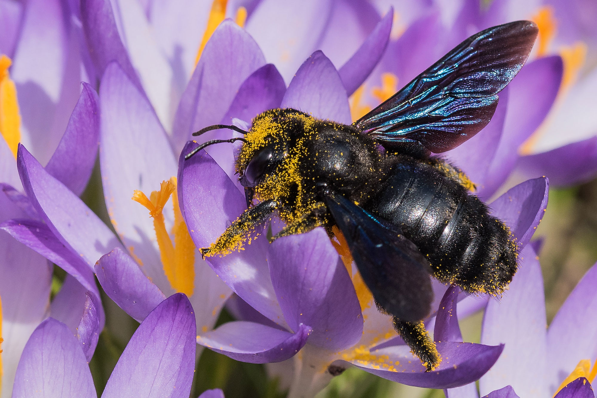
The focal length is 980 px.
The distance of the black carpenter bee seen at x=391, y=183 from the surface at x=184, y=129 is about 2.7 centimetres.
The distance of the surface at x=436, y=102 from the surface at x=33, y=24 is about 4.2 centimetres.
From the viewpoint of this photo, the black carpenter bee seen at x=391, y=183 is 7.9 centimetres away.
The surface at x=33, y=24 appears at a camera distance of 10.0 centimetres.
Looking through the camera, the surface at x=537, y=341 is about 8.8 centimetres away.
